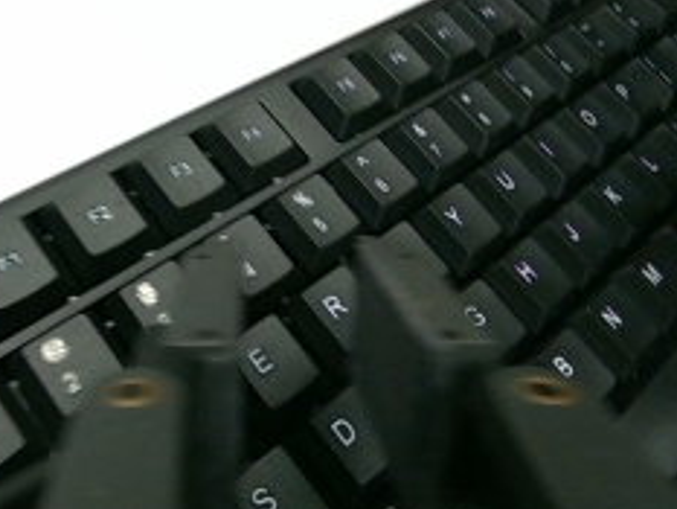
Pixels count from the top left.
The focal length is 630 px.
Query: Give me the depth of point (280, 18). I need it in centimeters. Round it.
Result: The depth is 19 cm.
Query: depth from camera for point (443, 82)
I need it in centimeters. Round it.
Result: The depth is 17 cm.
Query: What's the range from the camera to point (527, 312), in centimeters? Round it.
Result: I'd estimate 14 cm.
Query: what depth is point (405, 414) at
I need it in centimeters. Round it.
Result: Point (405, 414) sits about 8 cm away.
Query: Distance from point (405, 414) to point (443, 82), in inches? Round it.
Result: About 4 in, straight-line.
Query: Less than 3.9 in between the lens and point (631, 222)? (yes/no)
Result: No.
